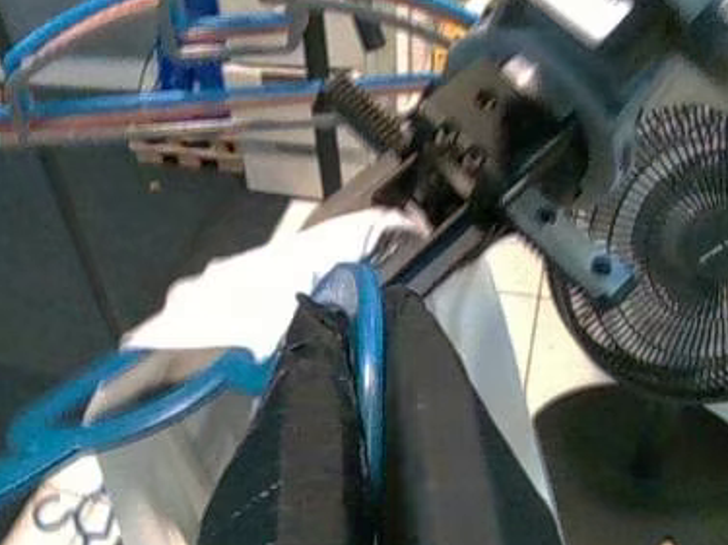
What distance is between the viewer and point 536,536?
0.227 feet

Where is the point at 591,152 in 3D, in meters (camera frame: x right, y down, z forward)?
(0.057, -0.031, 0.207)

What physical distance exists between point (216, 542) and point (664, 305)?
0.914 metres

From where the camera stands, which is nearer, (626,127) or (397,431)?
(397,431)

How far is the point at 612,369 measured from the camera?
904 millimetres

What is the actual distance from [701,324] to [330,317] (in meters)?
0.908

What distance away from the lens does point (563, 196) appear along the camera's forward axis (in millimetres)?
216

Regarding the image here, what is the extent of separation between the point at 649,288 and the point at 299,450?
0.909m

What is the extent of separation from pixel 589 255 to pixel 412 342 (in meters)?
0.120

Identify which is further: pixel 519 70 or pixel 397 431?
pixel 519 70

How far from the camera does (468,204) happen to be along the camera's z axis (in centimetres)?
19.6

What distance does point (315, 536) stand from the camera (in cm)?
6.3

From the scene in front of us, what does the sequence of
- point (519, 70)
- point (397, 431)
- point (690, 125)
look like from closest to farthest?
point (397, 431) → point (519, 70) → point (690, 125)

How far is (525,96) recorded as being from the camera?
0.194 meters

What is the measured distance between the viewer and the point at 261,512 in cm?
6.5

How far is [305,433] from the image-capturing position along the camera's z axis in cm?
7.2

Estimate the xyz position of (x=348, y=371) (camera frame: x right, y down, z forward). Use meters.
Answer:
(-0.002, 0.010, 0.082)

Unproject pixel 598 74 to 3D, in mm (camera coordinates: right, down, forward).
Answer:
(55, -47, 191)

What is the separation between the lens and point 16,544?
1030mm

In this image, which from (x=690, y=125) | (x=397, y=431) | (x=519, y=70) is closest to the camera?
(x=397, y=431)

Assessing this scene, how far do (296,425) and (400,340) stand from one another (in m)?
0.017

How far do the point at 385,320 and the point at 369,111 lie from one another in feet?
0.422

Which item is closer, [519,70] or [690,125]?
[519,70]
